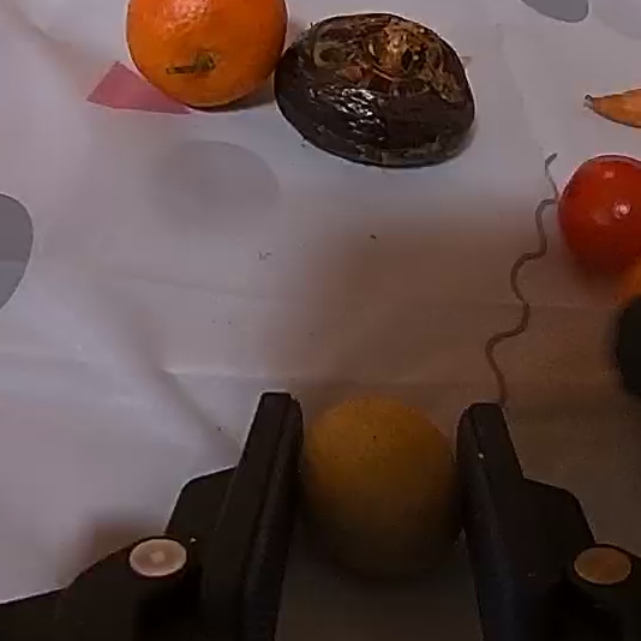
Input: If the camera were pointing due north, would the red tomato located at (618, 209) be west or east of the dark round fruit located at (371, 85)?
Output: east
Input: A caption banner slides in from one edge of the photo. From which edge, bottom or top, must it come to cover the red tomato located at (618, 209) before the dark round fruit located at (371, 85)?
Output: bottom
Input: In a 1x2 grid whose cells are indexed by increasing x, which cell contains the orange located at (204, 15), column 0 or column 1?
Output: column 0
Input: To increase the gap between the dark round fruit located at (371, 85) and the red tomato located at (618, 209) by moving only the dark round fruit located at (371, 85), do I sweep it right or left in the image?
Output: left
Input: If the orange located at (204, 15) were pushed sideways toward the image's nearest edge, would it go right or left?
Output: left
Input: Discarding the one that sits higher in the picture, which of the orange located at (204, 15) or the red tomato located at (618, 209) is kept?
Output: the red tomato
